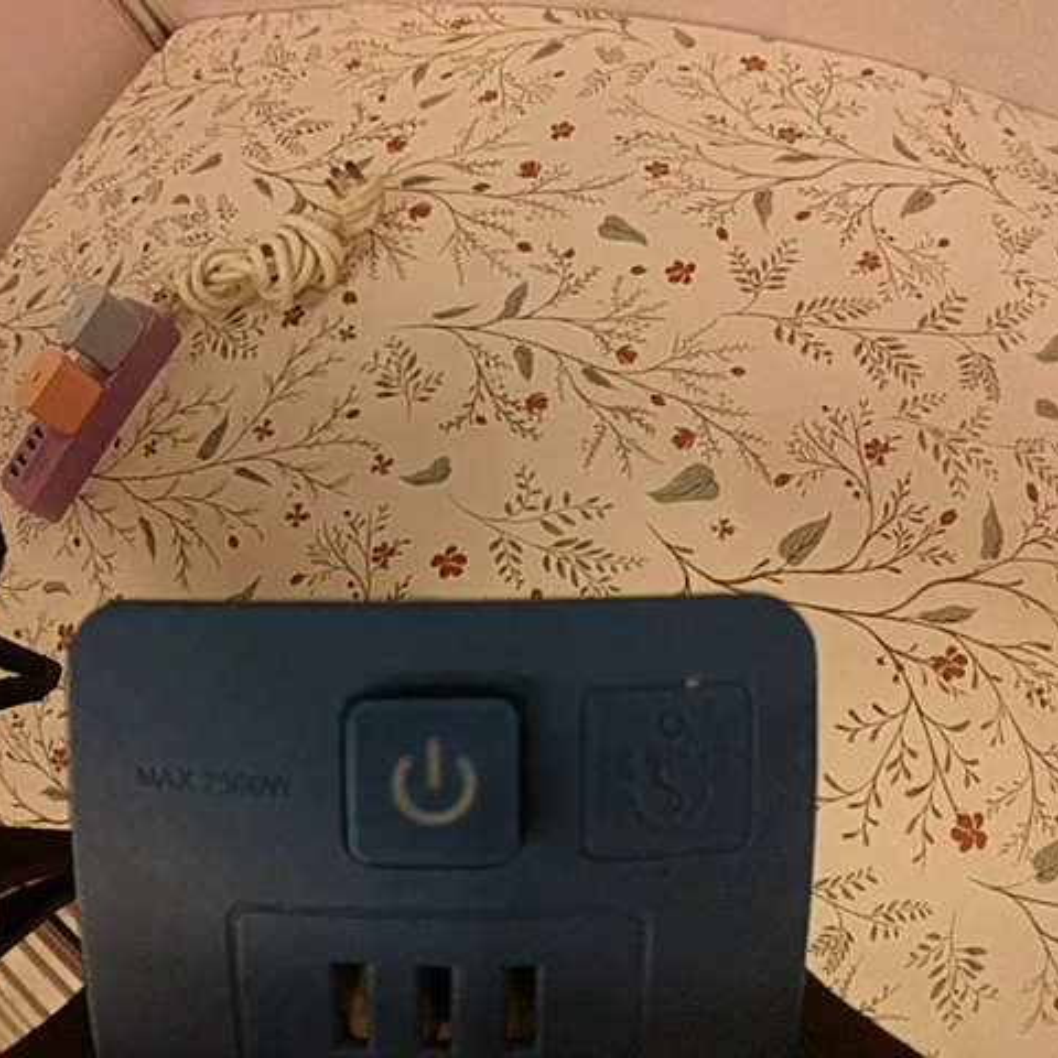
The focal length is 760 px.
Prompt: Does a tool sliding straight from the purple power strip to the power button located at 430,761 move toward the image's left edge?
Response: no

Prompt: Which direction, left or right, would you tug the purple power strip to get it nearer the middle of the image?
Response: right

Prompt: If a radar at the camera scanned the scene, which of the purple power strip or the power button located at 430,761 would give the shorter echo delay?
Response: the power button

